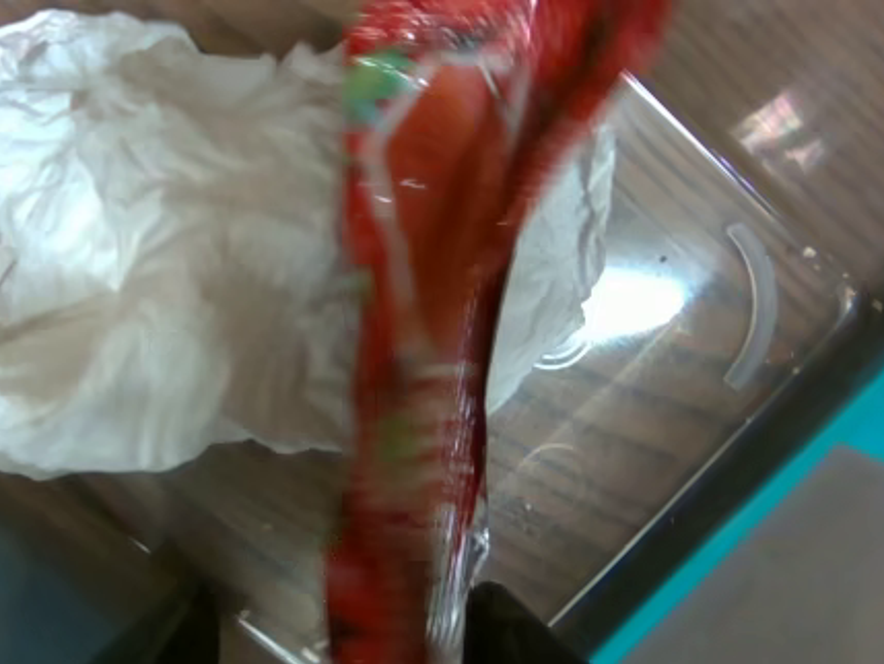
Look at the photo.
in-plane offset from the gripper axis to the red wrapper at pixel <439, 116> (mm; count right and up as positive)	(16, 62)
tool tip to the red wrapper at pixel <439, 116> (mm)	77
